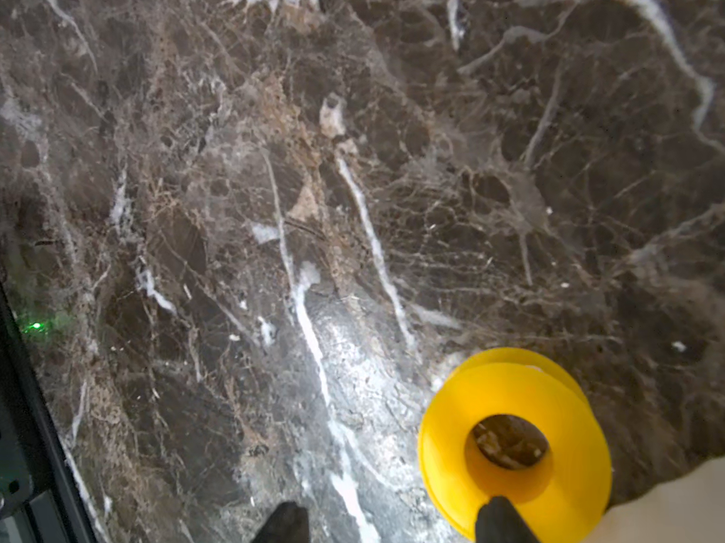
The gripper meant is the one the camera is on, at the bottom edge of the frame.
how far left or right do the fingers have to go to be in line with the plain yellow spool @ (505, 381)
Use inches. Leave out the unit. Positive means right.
+1.3
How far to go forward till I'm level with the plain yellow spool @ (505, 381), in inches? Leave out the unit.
1.4
